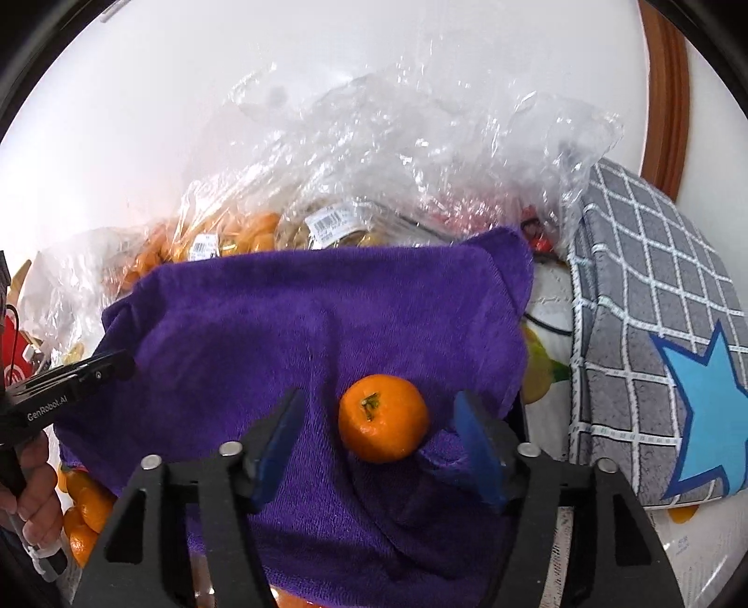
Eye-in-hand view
Is the orange at pixel [383, 419] positioned on the right or on the left of the purple towel at pixel [216, 334], as seen in the image?
right
Is the orange at pixel [383, 419] under 2.2 cm wide? Write 1 for yes and 0 for no.
0
The orange at pixel [383, 419] is fixed. To meet it, should the purple towel at pixel [216, 334] go farther from the camera or closer to the camera? Reply with one of those two words.
closer
